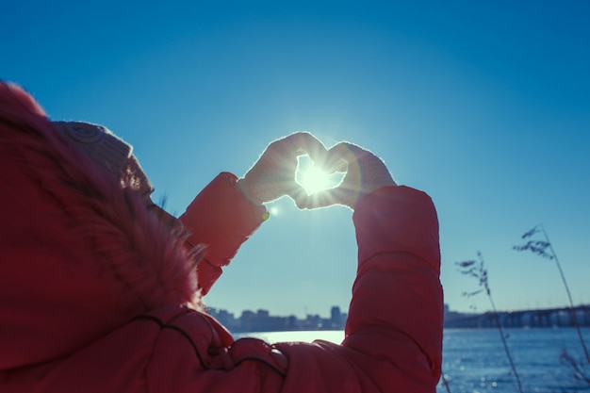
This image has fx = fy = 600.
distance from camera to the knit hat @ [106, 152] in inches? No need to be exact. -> 26 inches
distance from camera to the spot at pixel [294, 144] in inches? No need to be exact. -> 34 inches
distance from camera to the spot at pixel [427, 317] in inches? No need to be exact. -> 26 inches
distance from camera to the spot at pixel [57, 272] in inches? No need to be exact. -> 22 inches
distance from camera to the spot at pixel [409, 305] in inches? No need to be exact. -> 26 inches
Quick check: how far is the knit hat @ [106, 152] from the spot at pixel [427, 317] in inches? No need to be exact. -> 16 inches
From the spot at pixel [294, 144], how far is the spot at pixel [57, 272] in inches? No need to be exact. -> 16 inches
